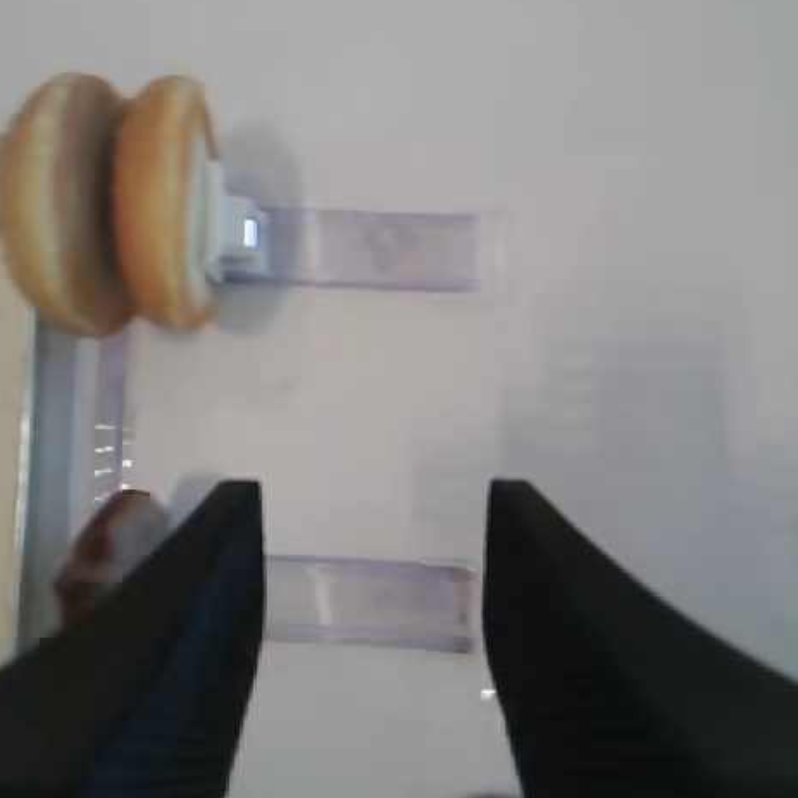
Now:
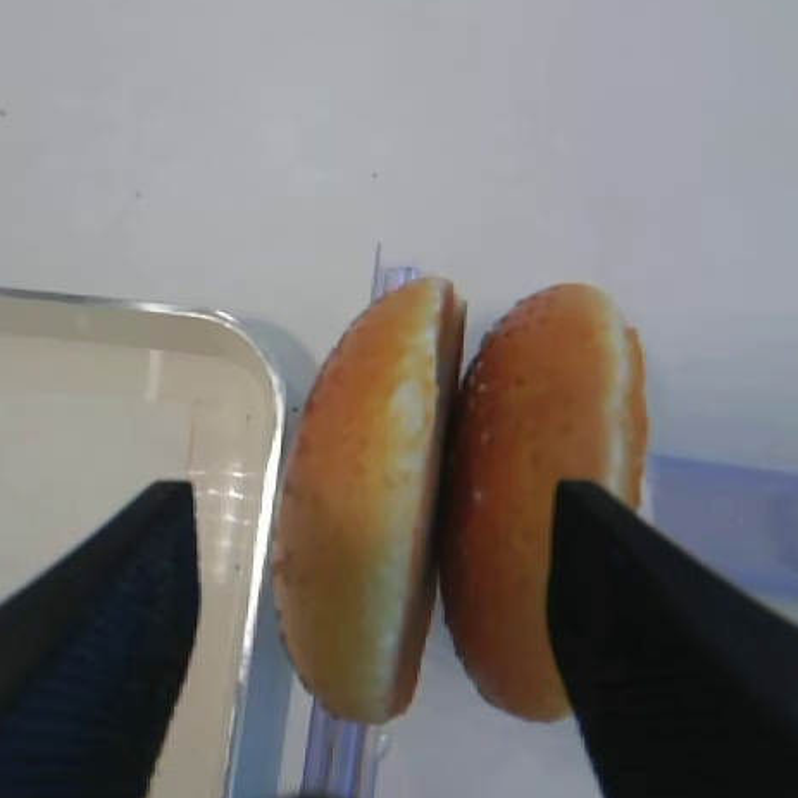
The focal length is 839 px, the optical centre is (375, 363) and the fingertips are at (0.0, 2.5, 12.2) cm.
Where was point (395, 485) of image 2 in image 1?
[35, 162]
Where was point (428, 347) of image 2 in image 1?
[59, 96]
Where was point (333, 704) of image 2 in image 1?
[35, 299]
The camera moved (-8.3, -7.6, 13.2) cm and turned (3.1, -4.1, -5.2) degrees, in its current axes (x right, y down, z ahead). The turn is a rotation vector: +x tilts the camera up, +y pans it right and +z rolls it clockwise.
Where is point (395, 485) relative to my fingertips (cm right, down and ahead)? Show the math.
Same point in image 1: (35, 162)
Lens distortion: small
Without the rotation = (35, 162) rotated by (-3.1, 4.1, 5.2) degrees = (123, 188)
Disparity in y = 188 - 485 = -297 px
Pixels from centre = 188 - 363 = -175 px
Depth = (focal length * move down - pixels from centre * move ahead) / disparity = (839 * (-7.6) - (-175) * 13.2) / (-297) = (-6376.4 - (-2310)) / (-297) = -4066.4 / (-297) = 13.7 cm
Right of the camera = (x - centre x) * depth / focal length = (395 - 375) * 13.7 / 839 = 0.3 cm
Down from the camera = (y - centre y) * depth / focal length = (485 - 363) * 13.7 / 839 = 2.0 cm
From the fingertips = (right, down, depth) - fingertips = (0.3, 2.0, 13.7) - (0.0, 2.5, 12.2) = (0.3, -0.5, 1.5) cm
Would closing now pinch that exact spot? no
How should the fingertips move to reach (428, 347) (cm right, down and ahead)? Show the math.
Same point in image 1: (59, 96)
Lens distortion: small
Without the rotation = (59, 96) rotated by (-3.1, 4.1, 5.2) degrees = (152, 127)
Disparity in x = 152 - 428 = -276 px
Pixels from centre = 152 - 375 = -223 px
Depth = (focal length * move right - pixels from centre * move ahead) / disparity = (839 * (-8.3) - (-223) * 13.2) / (-276) = (-6963.7 - (-2943.6)) / (-276) = -4020.1 / (-276) = 14.6 cm
Right of the camera = (x - centre x) * depth / focal length = (428 - 375) * 14.6 / 839 = 0.9 cm
Down from the camera = (y - centre y) * depth / focal length = (347 - 363) * 14.6 / 839 = -0.3 cm
From the fingertips = (right, down, depth) - fingertips = (0.9, -0.3, 14.6) - (0.0, 2.5, 12.2) = (0.9, -2.8, 2.4) cm
Would closing now pinch that exact spot? no
